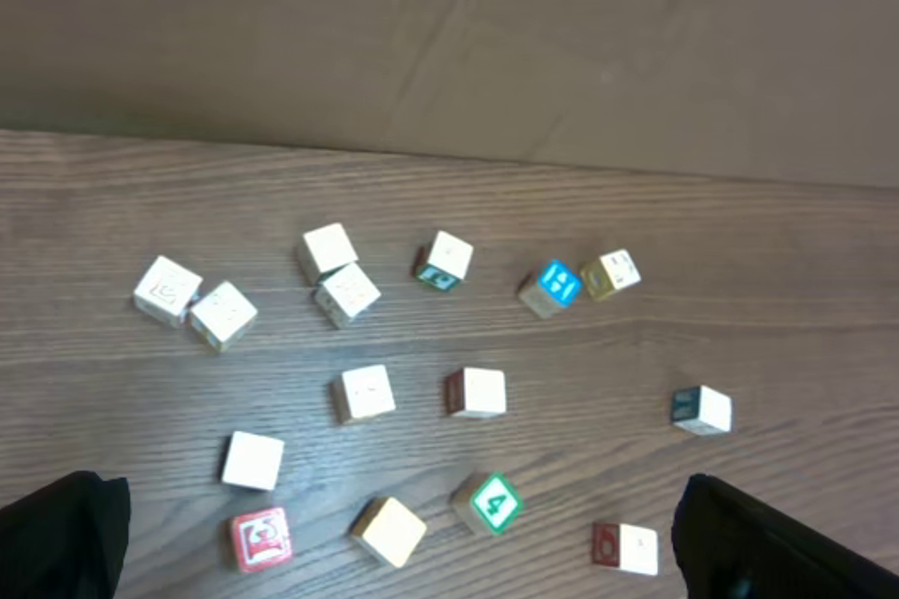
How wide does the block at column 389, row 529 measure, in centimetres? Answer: 3.6 cm, roughly.
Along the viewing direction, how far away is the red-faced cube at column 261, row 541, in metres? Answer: The red-faced cube at column 261, row 541 sits about 0.313 m away.
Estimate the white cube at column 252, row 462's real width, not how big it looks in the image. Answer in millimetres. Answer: Maybe 31 mm.
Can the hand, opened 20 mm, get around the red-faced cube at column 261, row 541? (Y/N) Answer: N
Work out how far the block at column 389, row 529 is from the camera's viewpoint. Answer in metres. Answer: Its depth is about 0.337 m.
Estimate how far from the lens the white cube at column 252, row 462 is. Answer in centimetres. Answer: 32.5 cm.
